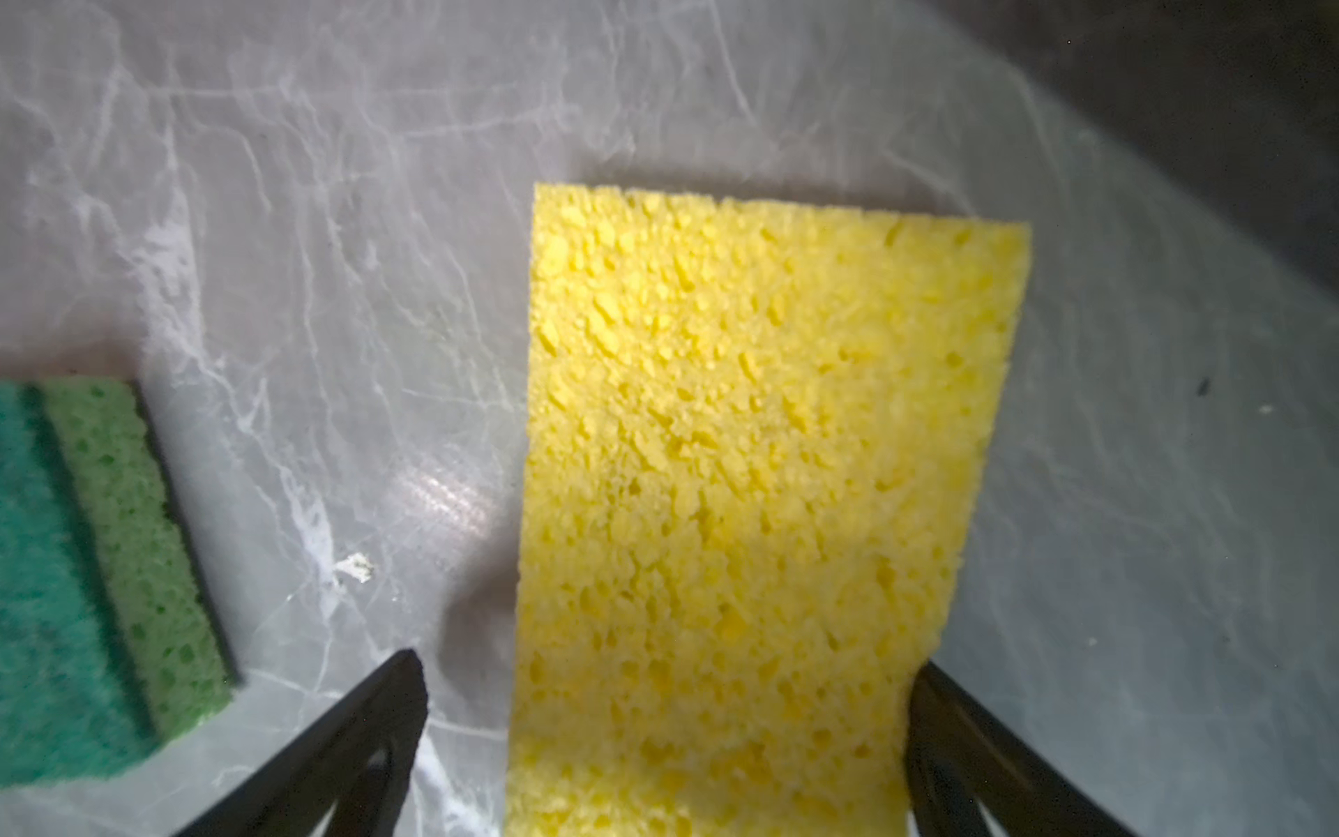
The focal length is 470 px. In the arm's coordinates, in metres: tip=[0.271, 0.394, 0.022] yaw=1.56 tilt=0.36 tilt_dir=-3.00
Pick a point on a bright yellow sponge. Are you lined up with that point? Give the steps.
Bright yellow sponge: at (769, 353)
Going straight down, the gripper lands at: (658, 676)
Gap right in the image: about 0.018 m
Gap up in the image: about 0.060 m
Image right, in the arm's axes = (cos(yaw), sin(yaw)) = (cos(1.56), sin(1.56)) = (0.011, 1.000)
Image up, in the arm's axes = (-sin(yaw), cos(yaw)) = (-1.000, 0.011)
Move = gap right * image right + gap up * image up = 0.018 * (0.011, 1.000) + 0.060 * (-1.000, 0.011) = (-0.060, 0.019) m
Goal = tip + move = (0.271, 0.394) + (-0.060, 0.019) = (0.211, 0.413) m
Distance to move = sqrt((-0.060)^2 + 0.019^2) = 0.063 m
Lined up (within 0.02 m)? 0.063 >= 0.02, so no
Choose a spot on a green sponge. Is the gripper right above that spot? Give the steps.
Green sponge: at (114, 664)
Going straight down, the gripper lands at: (658, 676)
Gap right in the image: about -0.099 m
Gap up in the image: about 0.007 m
Image right, in the arm's axes = (cos(yaw), sin(yaw)) = (cos(1.56), sin(1.56)) = (0.011, 1.000)
Image up, in the arm's axes = (-sin(yaw), cos(yaw)) = (-1.000, 0.011)
Move = gap right * image right + gap up * image up = -0.099 * (0.011, 1.000) + 0.007 * (-1.000, 0.011) = (-0.008, -0.099) m
Goal = tip + move = (0.271, 0.394) + (-0.008, -0.099) = (0.263, 0.295) m
Distance to move = sqrt((-0.008)^2 + (-0.099)^2) = 0.099 m
Lined up (within 0.02 m)? 0.099 >= 0.02, so no
